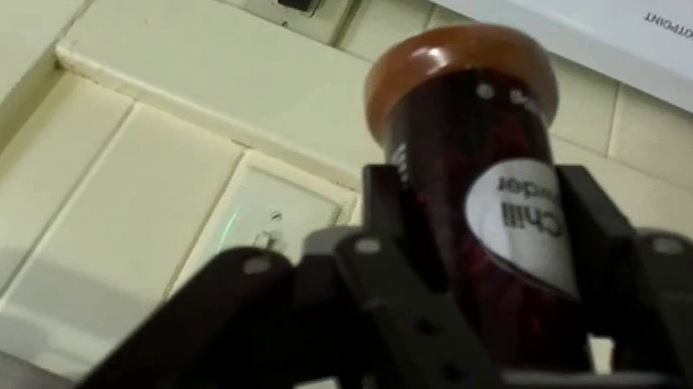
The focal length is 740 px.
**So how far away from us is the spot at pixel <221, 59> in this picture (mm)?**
The depth of the spot at pixel <221, 59> is 525 mm.

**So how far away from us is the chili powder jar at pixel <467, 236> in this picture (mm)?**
The depth of the chili powder jar at pixel <467, 236> is 140 mm.

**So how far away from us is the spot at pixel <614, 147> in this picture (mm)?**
The depth of the spot at pixel <614, 147> is 589 mm.

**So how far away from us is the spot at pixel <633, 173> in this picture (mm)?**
The depth of the spot at pixel <633, 173> is 563 mm.

